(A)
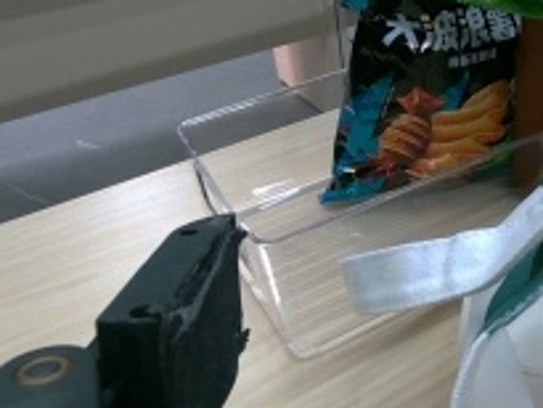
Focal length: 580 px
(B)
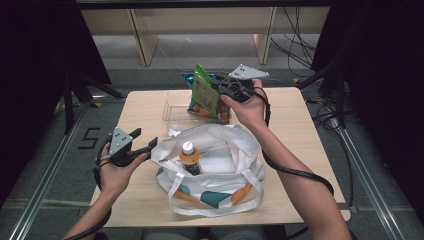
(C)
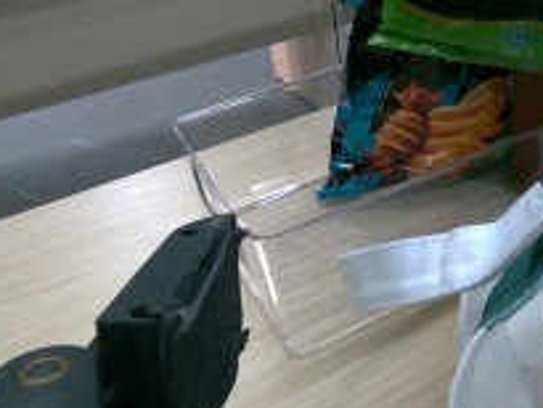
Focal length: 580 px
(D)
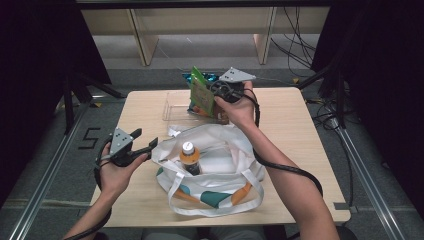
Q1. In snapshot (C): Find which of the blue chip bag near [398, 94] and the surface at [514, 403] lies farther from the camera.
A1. the blue chip bag near [398, 94]

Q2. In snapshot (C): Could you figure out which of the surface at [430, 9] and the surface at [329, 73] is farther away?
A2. the surface at [329, 73]

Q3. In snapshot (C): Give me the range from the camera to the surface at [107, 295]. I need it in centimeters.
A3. 37.4 cm

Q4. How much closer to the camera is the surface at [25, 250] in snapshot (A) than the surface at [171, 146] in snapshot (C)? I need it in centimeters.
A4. 156.1 cm

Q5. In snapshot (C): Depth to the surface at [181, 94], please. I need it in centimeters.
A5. 237.9 cm

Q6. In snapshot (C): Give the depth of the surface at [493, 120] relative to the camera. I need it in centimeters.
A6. 34.1 cm

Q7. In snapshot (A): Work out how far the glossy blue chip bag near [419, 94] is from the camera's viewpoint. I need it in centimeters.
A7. 33.2 cm

